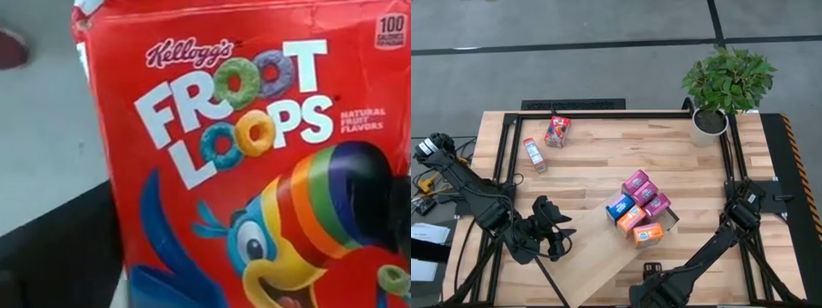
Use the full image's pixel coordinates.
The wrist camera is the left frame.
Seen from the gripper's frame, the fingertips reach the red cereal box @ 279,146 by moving 0 cm to the right, 2 cm up and 1 cm back.
